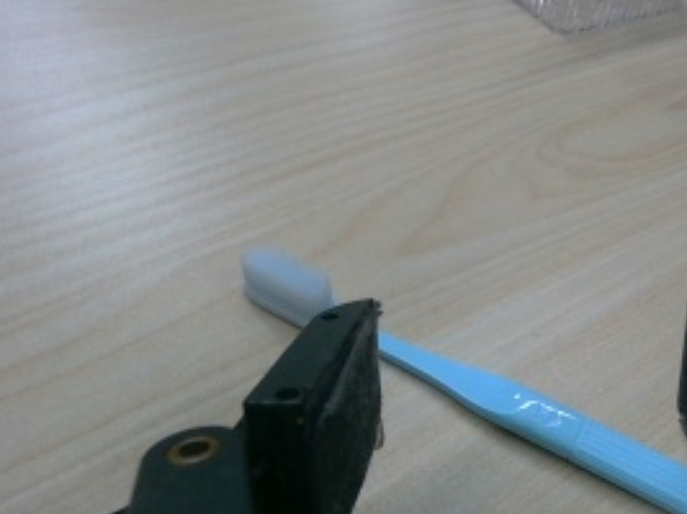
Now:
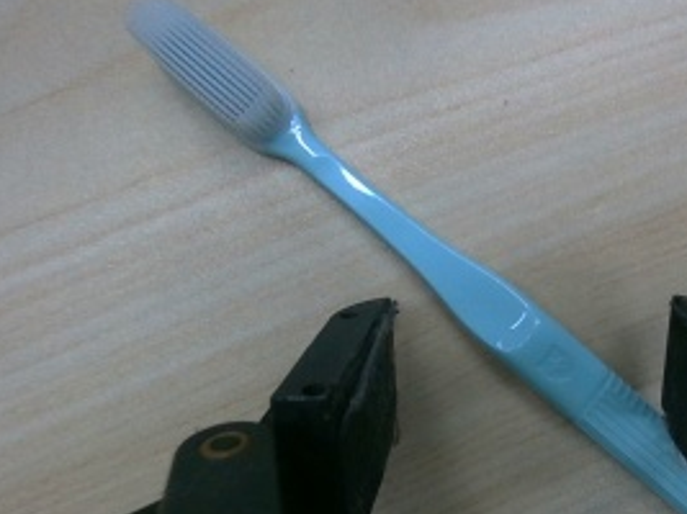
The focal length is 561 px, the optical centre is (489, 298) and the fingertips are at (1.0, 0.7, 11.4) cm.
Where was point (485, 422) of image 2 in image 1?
[503, 489]
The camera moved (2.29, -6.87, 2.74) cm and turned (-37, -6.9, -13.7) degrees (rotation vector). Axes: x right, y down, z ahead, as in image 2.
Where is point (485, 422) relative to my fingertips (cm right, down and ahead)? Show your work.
In image 1: (503, 489)
Lens distortion: small
Corrected for the turn = (503, 489) rotated by (37, 6.9, 13.7) degrees = (571, 123)
Parallax in y = 123 - 422 = -299 px
Pixels from centre = 123 - 298 = -175 px
Depth = (focal length · move down - pixels from centre · move ahead) / parallax = (561 · (-6.87) - (-175) · 2.74) / (-299) = (-3854.07 - (-479.5)) / (-299) = -3374.57 / (-299) = 11.3 cm
Right of the camera = (x - centre x) · depth / focal length = (485 - 489) · 11.3 / 561 = -0.1 cm
Down from the camera = (y - centre y) · depth / focal length = (422 - 298) · 11.3 / 561 = 2.5 cm
From the fingertips = (right, down, depth) - fingertips = (-0.1, 2.5, 11.3) - (1.0, 0.7, 11.4) = (-1.1, 1.8, -0.1) cm
Is that point where the fingertips would close? maybe
